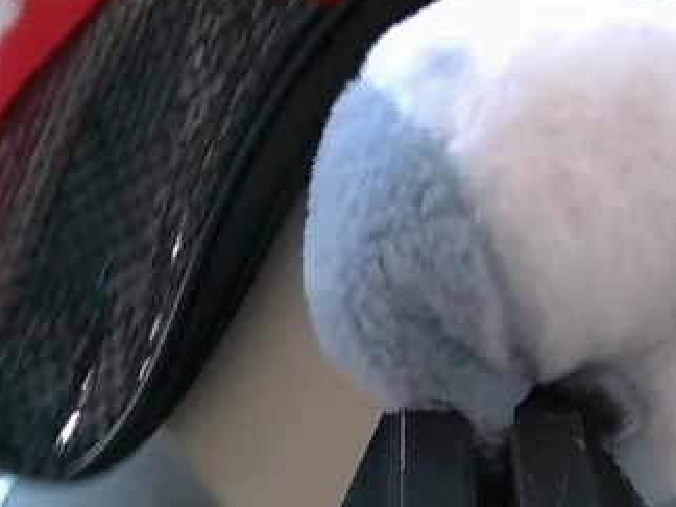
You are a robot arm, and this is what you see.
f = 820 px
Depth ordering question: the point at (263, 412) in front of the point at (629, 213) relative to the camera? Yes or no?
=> No
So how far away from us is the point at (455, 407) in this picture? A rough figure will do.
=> 107 mm
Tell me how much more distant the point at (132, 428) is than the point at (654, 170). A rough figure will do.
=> 61 mm
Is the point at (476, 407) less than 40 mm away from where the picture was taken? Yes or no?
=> No
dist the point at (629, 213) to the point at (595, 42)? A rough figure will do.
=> 22 mm
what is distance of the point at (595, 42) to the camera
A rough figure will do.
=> 103 mm
